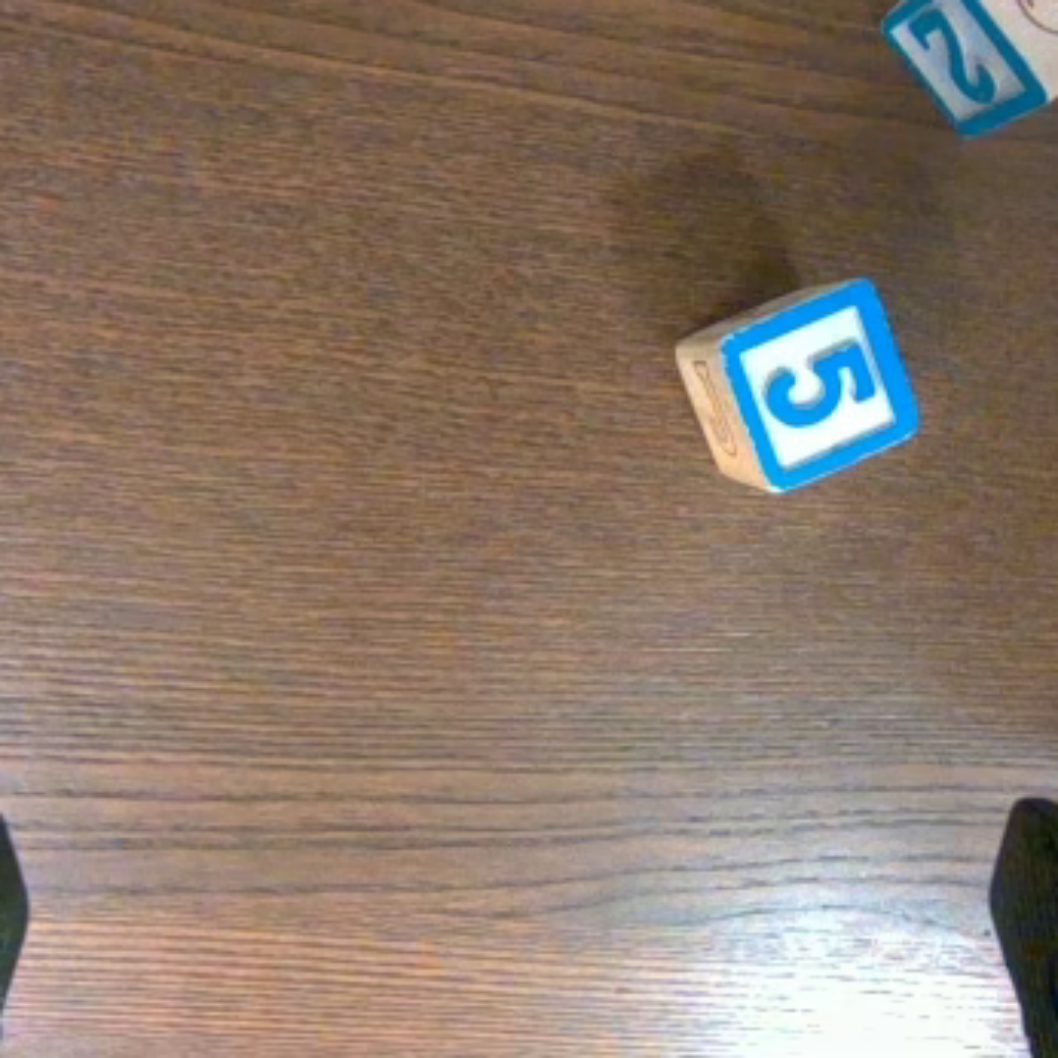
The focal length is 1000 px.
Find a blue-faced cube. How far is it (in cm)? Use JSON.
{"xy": [796, 380], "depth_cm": 17.5}
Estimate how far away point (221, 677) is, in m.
0.204
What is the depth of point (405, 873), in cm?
21.3
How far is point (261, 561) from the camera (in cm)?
20.1
